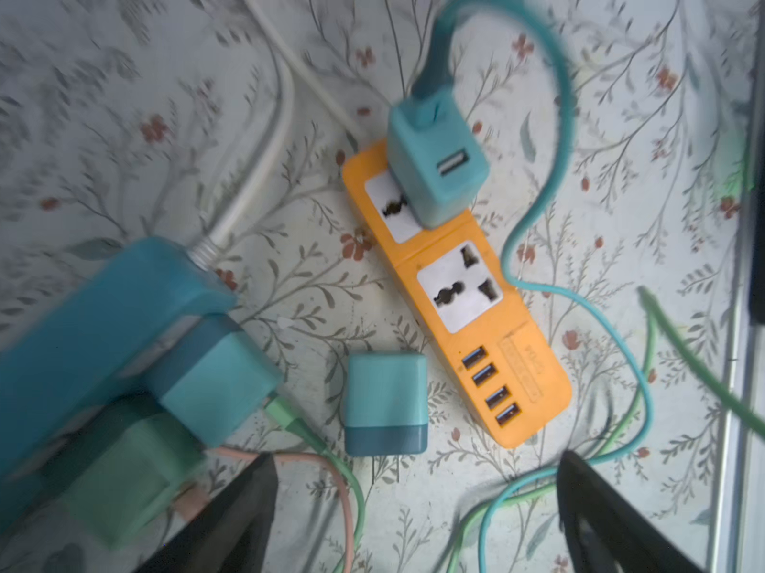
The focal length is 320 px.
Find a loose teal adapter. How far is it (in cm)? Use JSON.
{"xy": [384, 401], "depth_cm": 15.5}
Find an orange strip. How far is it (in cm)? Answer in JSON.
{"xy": [458, 297], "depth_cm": 16.1}
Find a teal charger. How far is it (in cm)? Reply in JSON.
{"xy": [435, 169], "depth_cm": 11.7}
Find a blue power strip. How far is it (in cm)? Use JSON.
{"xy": [79, 323], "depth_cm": 12.1}
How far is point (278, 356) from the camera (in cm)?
17.6
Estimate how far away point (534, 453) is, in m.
0.190
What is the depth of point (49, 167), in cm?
17.0
